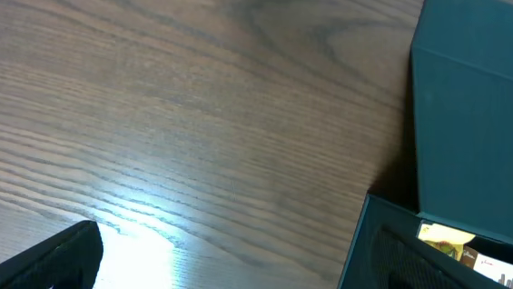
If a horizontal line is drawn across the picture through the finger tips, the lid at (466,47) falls above it.
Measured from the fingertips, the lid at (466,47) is 14 inches away.
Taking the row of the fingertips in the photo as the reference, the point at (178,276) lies below it.
